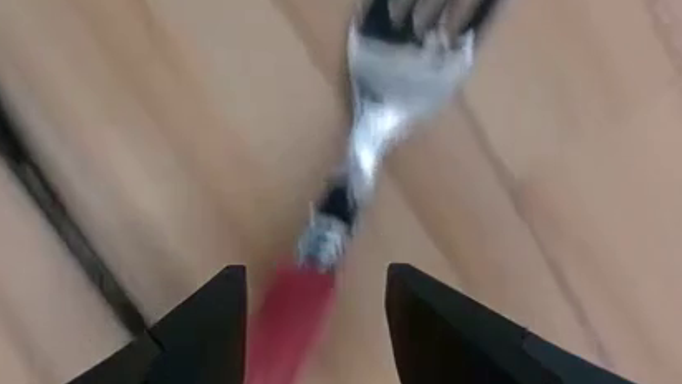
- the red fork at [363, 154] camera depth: 4.8 inches
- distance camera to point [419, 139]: 4.9 inches
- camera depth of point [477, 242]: 4.9 inches
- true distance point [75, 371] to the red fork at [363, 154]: 3.3 inches
